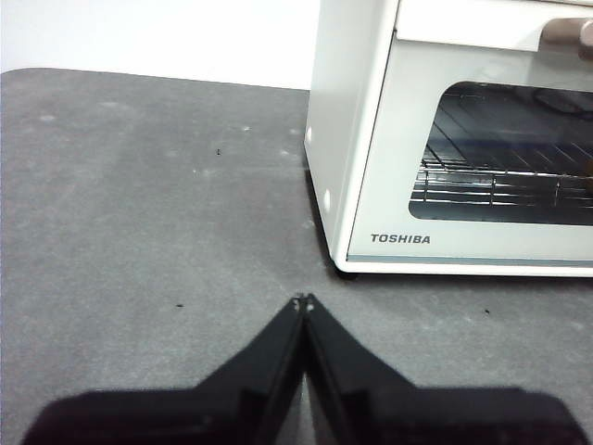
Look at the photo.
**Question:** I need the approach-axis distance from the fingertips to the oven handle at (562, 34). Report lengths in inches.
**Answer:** around 4.3 inches

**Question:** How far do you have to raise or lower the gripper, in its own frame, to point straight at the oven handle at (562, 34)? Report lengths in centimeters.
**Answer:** up by 8.4 centimeters

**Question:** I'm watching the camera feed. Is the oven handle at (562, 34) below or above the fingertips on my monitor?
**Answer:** above

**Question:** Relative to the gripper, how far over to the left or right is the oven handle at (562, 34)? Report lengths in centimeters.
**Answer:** right by 12.0 centimeters

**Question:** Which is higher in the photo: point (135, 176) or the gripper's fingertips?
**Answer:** point (135, 176)

